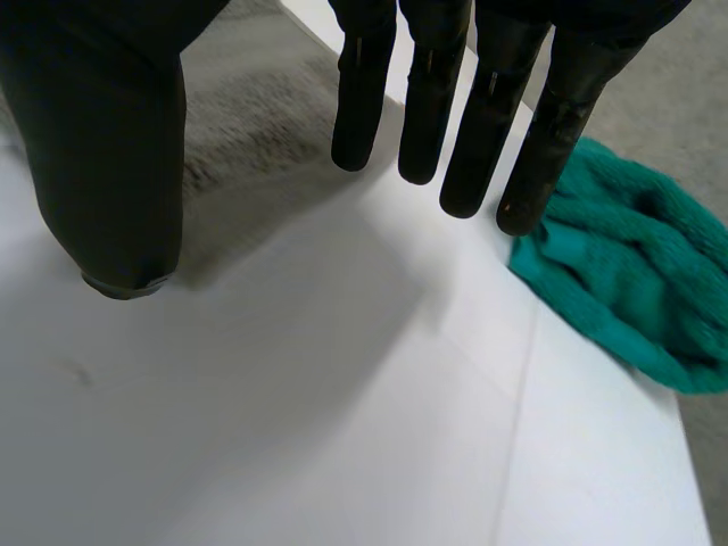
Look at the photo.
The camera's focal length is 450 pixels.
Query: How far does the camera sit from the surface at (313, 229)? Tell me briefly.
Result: That's 18.2 cm.
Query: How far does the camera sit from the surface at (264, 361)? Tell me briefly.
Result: I'd say 14.0 cm.
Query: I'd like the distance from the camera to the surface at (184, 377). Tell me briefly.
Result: Looks like 12.4 cm.
